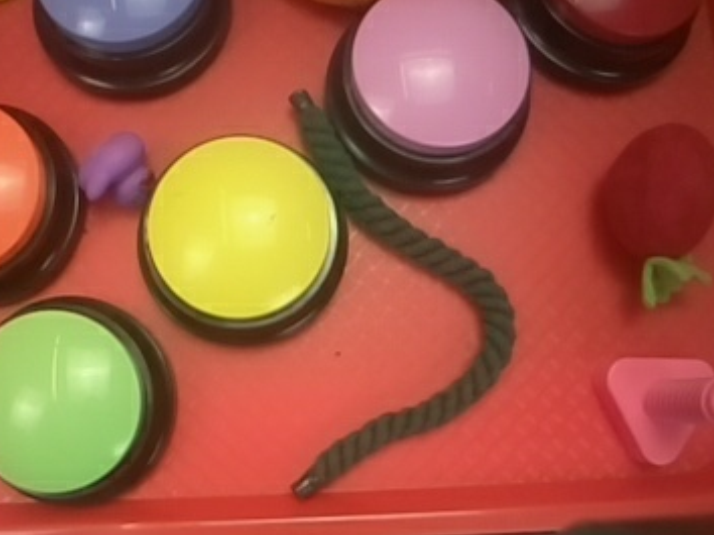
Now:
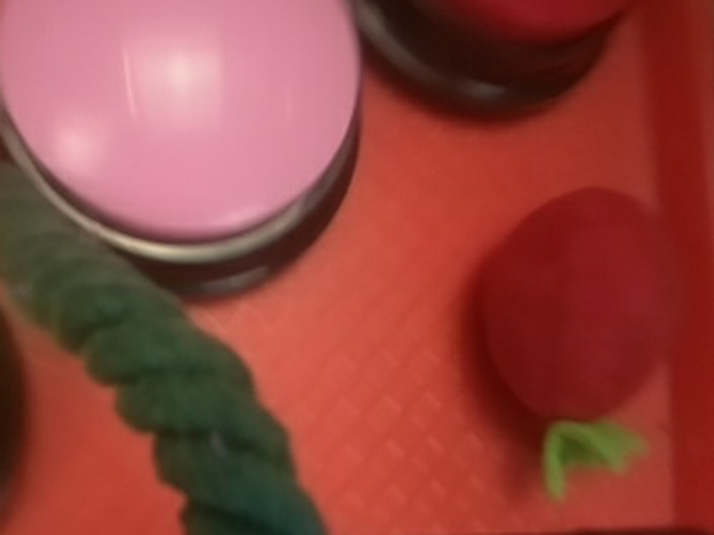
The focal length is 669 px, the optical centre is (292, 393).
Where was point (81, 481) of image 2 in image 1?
[373, 292]
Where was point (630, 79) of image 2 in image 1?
[704, 63]
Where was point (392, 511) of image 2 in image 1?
[548, 320]
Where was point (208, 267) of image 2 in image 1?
[445, 168]
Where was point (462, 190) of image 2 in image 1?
[592, 134]
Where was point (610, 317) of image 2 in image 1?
[674, 190]
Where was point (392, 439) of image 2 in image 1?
[548, 278]
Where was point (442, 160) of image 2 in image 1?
[579, 116]
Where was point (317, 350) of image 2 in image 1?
[504, 225]
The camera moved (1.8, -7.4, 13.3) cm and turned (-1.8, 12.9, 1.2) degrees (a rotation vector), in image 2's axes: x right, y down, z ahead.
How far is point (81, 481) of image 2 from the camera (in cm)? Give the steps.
Same point in image 1: (373, 292)
Lens distortion: small
With the camera's turn undone = (373, 292) rotated by (1.8, -12.9, -1.2) degrees = (219, 270)
Shift in y = 270 - 481 = -211 px
Pixels from centre = 270 - 393 = -123 px
Depth = (focal length · move down - pixels from centre · move ahead) / shift = (669 · (-7.4) - (-123) · 13.3) / (-211) = (-4950.6 - (-1635.9)) / (-211) = -3314.7 / (-211) = 15.7 cm
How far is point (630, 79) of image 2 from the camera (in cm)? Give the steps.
Same point in image 1: (704, 63)
Lens distortion: too large to triangulate
Estimated depth ≈ 19.0 cm
